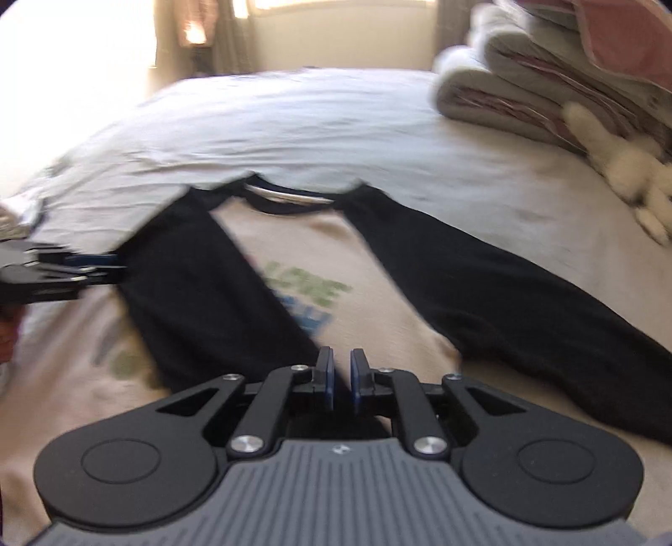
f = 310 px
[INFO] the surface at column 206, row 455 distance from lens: 5 cm
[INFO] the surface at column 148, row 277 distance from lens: 26 cm
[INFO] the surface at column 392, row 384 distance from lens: 9 cm
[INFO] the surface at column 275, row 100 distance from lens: 75 cm
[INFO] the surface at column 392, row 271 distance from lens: 26 cm
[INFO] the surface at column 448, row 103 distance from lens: 56 cm
